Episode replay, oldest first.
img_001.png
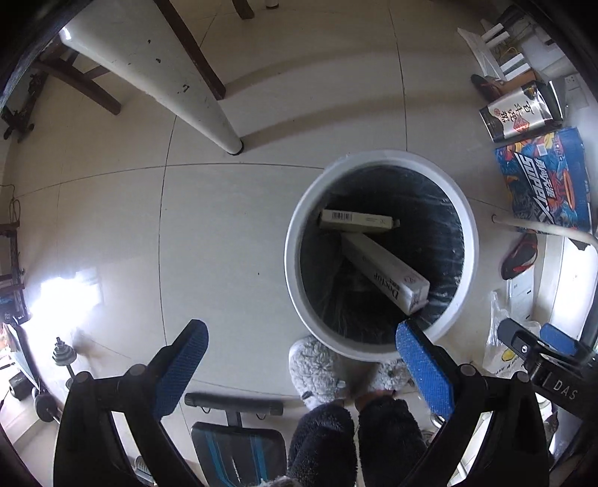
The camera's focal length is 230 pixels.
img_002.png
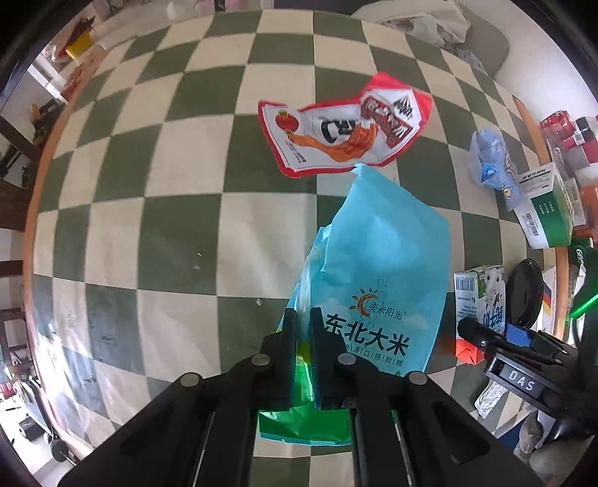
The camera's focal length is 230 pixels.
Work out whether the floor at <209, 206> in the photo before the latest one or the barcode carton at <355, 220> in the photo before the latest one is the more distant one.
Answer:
the floor
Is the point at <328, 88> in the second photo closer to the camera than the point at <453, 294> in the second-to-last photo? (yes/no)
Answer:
yes
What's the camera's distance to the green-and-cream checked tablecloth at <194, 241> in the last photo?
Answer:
171 mm
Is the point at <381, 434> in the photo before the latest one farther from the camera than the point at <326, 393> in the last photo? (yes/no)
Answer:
yes
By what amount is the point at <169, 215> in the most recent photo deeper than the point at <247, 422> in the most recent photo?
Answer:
121 mm
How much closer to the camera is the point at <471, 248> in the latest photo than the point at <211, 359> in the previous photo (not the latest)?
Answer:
291 mm
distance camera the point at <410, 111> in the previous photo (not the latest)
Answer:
399 mm
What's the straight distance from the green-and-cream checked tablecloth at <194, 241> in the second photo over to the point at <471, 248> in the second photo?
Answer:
275 mm
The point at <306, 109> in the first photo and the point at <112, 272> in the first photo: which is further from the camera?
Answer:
the point at <112, 272> in the first photo
